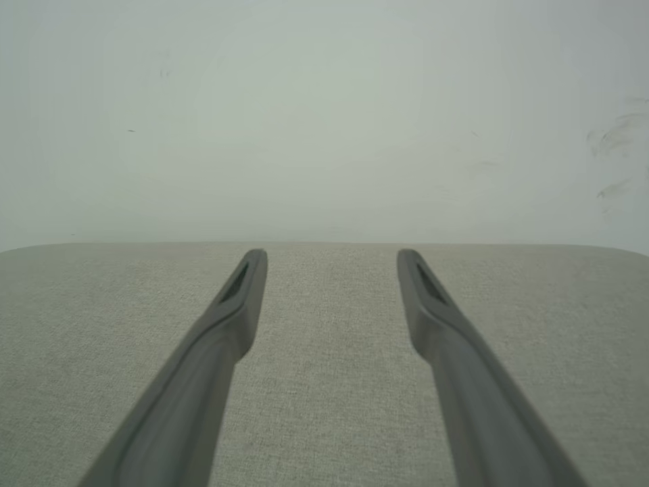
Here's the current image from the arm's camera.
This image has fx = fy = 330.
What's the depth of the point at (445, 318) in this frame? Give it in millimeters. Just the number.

78

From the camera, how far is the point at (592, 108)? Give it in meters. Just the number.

0.487

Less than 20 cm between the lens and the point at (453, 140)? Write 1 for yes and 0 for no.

0

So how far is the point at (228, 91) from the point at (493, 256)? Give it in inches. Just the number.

19.6

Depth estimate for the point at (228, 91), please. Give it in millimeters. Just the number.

569

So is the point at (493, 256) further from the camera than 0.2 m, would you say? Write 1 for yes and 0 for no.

1

